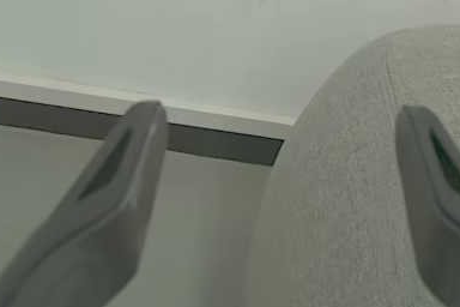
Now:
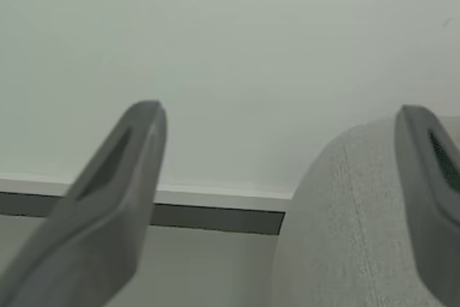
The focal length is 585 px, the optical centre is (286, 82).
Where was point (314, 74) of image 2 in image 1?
out of view
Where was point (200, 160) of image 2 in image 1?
[167, 68]
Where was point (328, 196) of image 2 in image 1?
[376, 132]
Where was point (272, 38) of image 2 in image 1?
out of view
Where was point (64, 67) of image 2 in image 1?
out of view
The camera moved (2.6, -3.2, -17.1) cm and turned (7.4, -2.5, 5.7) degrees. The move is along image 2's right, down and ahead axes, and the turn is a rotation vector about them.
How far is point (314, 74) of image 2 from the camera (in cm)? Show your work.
In image 1: out of view, so can't triangulate
Estimated depth: about 74.2 cm
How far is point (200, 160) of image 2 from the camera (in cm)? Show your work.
In image 1: (167, 68)
Lens distortion: small
Corrected for the turn = (167, 68) rotated by (-7.4, 2.5, -5.7) degrees = (196, 154)
Parallax in y = 154 - 160 = -6 px, too small to triangulate
Estimated depth: about 79.3 cm
